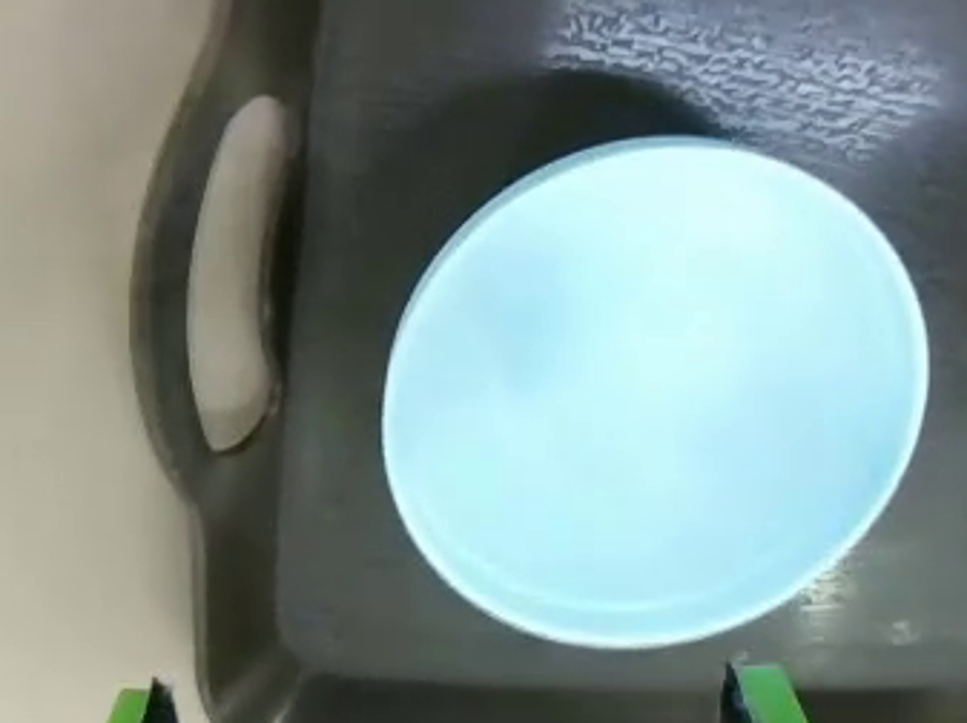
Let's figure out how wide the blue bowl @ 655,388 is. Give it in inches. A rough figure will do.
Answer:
about 4 in
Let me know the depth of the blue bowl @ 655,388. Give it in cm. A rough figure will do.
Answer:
about 25 cm
